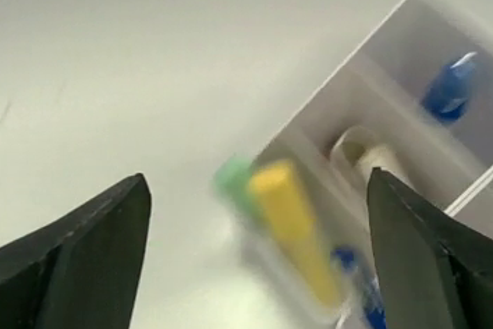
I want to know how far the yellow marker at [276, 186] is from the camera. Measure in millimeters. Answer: 273mm
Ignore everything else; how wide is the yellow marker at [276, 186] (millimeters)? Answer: 22mm
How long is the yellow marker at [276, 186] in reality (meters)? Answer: 0.080m
